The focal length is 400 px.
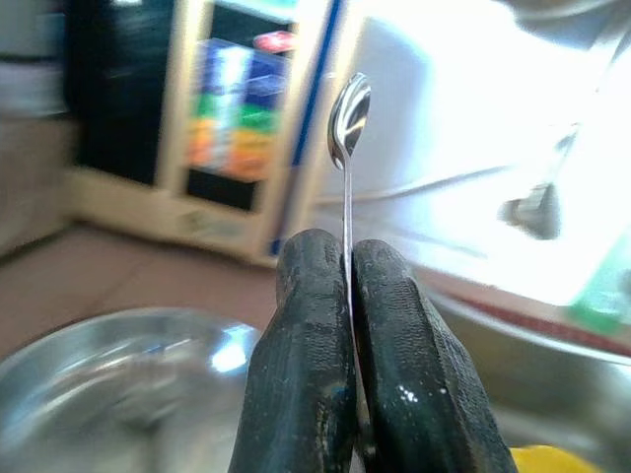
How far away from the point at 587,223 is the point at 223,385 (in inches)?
20.19

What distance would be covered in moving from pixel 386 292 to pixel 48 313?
27.8 cm

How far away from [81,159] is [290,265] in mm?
331

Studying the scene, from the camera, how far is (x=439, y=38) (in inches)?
18.10

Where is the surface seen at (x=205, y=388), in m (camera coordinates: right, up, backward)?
(-0.068, -0.092, -0.237)

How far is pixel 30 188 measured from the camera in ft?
0.960

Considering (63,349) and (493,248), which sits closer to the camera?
(63,349)

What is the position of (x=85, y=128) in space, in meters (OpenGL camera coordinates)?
(-0.196, 0.089, -0.331)

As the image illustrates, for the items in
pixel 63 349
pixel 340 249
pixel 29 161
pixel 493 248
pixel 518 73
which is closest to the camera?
pixel 340 249

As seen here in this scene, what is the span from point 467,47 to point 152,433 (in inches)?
19.11

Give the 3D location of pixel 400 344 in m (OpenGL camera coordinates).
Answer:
(0.013, -0.017, -0.061)

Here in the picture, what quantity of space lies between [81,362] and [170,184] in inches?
6.99

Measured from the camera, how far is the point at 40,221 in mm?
313

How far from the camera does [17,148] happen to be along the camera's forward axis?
0.270 metres

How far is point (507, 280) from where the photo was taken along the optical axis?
557mm

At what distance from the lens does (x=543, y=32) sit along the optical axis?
452 mm

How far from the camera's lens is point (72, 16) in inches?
11.96

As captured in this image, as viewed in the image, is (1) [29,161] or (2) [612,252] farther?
(2) [612,252]

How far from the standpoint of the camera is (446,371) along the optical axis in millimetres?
58

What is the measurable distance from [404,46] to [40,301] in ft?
1.440

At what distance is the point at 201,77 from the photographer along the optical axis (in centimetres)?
31.4

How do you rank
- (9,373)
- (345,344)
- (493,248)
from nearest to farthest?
(345,344) → (9,373) → (493,248)

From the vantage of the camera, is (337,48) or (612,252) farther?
(612,252)
